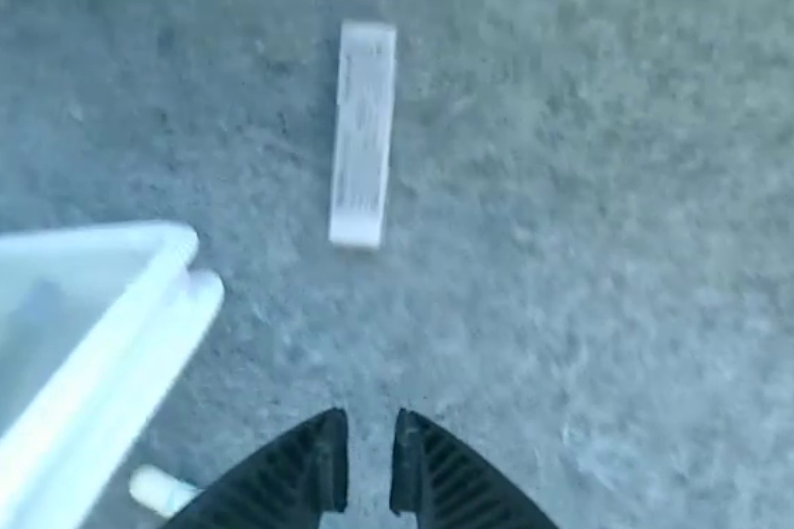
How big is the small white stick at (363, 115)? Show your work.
Actual size ≈ 6.7 cm
Endpoints: (356, 246), (369, 23)
Size in the image = √((369 - 356)² + (246 - 23)²) = 223 px
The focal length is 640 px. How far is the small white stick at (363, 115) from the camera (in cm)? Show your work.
Distance = focal length · actual size / size in the image = 640 · 6.7 / 223 = 19.2 cm
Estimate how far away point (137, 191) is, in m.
0.209
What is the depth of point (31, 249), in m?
0.214
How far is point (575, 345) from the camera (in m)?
0.201
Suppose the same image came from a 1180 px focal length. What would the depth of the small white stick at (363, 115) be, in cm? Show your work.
Distance = focal length · actual size / size in the image = 1180 · 6.7 / 223 = 35.5 cm
